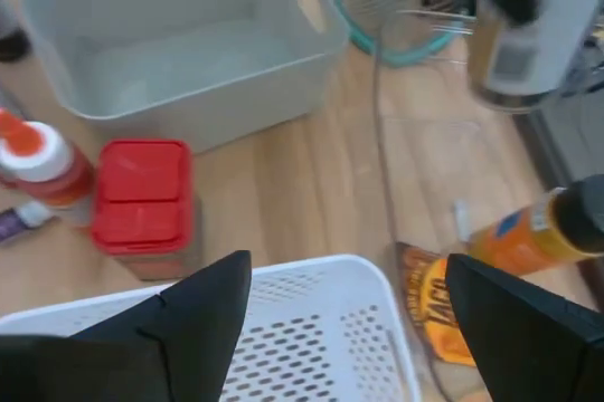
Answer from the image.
[request] If you had to point to where the red-lidded container located at <140, 207> isn't, would you point left or right of centre?
[reply] right
[request] If the aim is to nudge the white cap located at <28, 158> so it ends up further from the orange black-capped bottle located at <559, 228>, should the gripper contact the white cap located at <28, 158> on its left or right side from the camera's perspective?
[reply] right
[request] A puck slides from the orange black-capped bottle located at <559, 228> horizontally toward the right border of the image. Will it go over the image's central vertical line?
[reply] no
[request] Which direction, left or right, would the white cap located at <28, 158> travel in this view if relocated to the gripper's other side?
[reply] right
